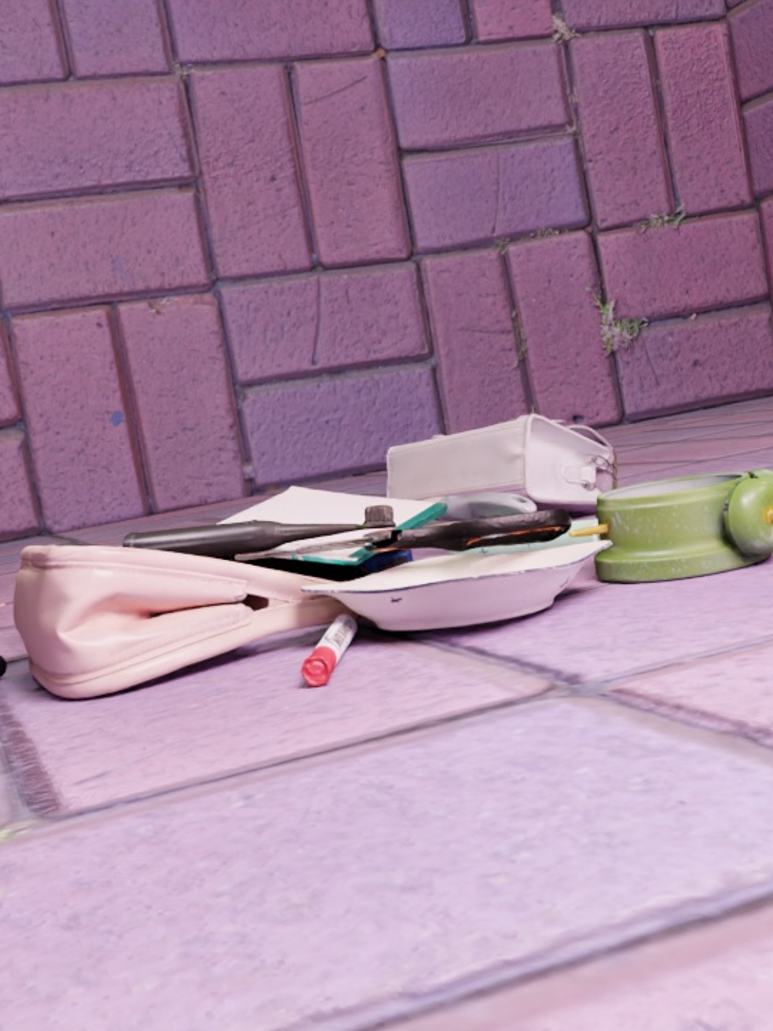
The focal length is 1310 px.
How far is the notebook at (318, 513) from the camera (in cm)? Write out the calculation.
Edges: (220, 521), (442, 508)
Physical size across the view ~ 18.0 cm
Apparent size = sqrt((442 - 220)**2 + (521 - 508)**2) = 222 px
Depth = focal length * physical size / apparent size = 1310 * 18.0 / 222 = 106.2 cm
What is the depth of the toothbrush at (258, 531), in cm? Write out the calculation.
Edges: (121, 545), (393, 516)
Physical size across the view ~ 19.9 cm
Apparent size = sqrt((393 - 121)**2 + (545 - 516)**2) = 274 px
Depth = focal length * physical size / apparent size = 1310 * 19.9 / 274 = 95.1 cm
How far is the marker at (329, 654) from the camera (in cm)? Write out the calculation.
Edges: (348, 614), (307, 686)
Physical size across the view ~ 4.8 cm
Apparent size = sqrt((348 - 307)**2 + (686 - 614)**2) = 83 px
Depth = focal length * physical size / apparent size = 1310 * 4.8 / 83 = 75.8 cm
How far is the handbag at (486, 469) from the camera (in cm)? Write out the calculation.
Edges: (386, 456), (616, 465)
Physical size across the view ~ 23.6 cm
Apparent size = sqrt((616 - 386)**2 + (465 - 456)**2) = 230 px
Depth = focal length * physical size / apparent size = 1310 * 23.6 / 230 = 134.4 cm
